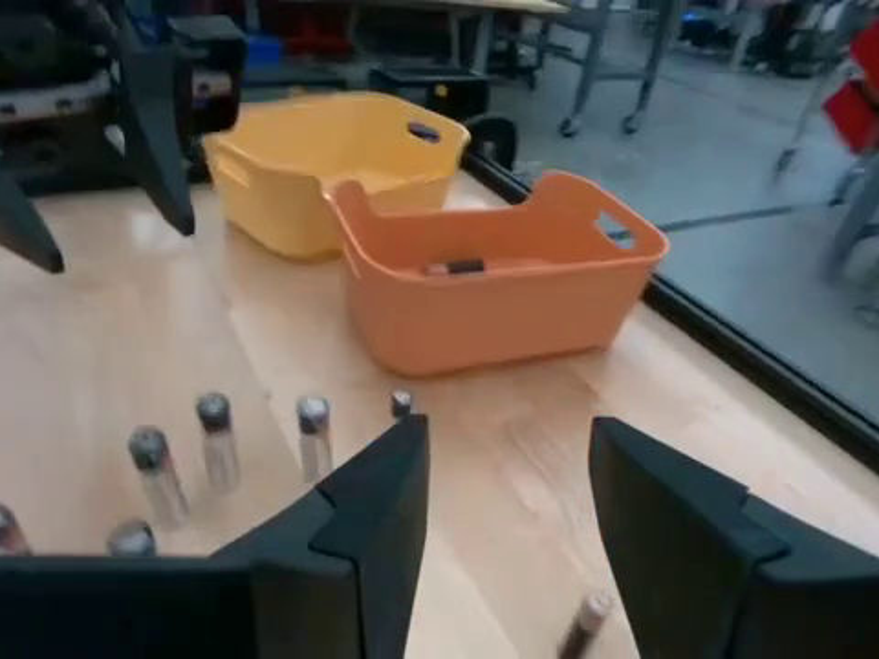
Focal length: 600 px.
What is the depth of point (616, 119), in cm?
413.6
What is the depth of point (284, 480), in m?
0.291
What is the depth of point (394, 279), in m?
0.309
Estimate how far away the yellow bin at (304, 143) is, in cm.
49.8
